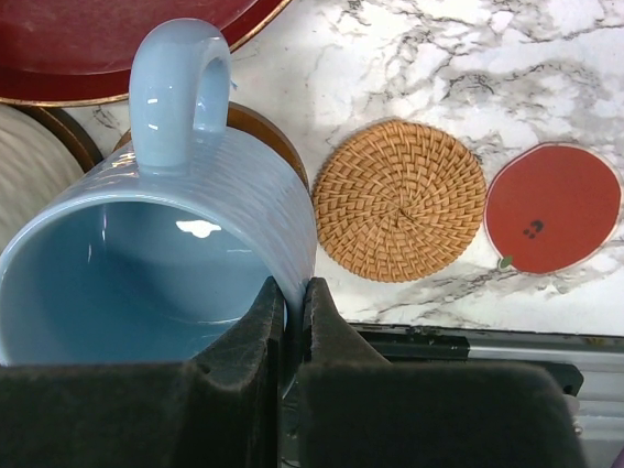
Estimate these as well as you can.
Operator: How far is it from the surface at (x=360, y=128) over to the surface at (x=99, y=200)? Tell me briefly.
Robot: 15.0 centimetres
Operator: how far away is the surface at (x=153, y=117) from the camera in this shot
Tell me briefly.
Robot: The surface at (x=153, y=117) sits about 11.0 centimetres away.
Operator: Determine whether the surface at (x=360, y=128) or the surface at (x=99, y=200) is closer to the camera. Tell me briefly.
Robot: I'd say the surface at (x=99, y=200).
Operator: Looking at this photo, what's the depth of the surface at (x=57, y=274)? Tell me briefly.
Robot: Estimated at 14.4 centimetres.
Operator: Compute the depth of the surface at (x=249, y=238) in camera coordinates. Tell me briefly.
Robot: 11.8 centimetres or so.
